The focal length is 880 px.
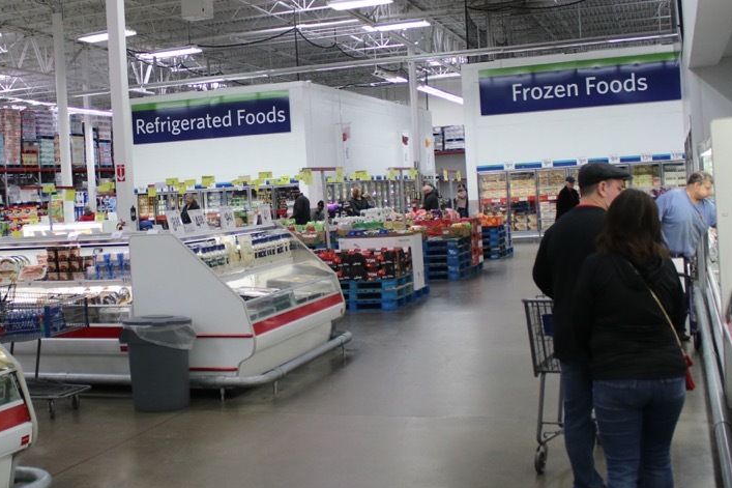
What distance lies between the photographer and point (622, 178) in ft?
14.4

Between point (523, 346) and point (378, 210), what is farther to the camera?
point (378, 210)

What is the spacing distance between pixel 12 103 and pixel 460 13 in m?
16.9

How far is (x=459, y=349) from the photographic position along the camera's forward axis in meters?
9.17

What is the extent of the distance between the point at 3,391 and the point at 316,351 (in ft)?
13.5

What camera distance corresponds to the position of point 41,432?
6.47 meters

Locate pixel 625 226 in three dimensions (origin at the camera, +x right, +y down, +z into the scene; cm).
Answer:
(104, -7, 370)

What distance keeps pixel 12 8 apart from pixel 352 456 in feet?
64.7

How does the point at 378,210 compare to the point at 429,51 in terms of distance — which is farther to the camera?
the point at 429,51

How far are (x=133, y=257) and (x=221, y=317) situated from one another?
3.28 feet

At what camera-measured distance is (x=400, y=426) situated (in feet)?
21.0

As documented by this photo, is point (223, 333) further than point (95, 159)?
No

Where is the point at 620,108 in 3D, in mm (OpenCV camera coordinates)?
(5948, -3212, 21419)

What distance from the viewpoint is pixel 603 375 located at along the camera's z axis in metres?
3.68

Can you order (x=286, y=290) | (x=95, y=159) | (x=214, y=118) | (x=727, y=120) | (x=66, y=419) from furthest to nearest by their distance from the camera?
(x=95, y=159), (x=214, y=118), (x=286, y=290), (x=66, y=419), (x=727, y=120)

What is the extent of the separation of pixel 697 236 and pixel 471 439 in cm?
352

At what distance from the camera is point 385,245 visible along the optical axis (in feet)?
43.3

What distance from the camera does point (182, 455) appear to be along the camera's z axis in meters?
5.82

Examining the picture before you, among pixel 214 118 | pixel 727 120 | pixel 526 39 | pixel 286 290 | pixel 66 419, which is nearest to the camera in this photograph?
pixel 727 120

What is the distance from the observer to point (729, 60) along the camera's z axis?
12.3 metres

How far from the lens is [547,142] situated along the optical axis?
21933mm

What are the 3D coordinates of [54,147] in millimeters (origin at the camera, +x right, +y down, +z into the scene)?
(-6902, -2131, 18764)

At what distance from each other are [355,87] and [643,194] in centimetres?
3468
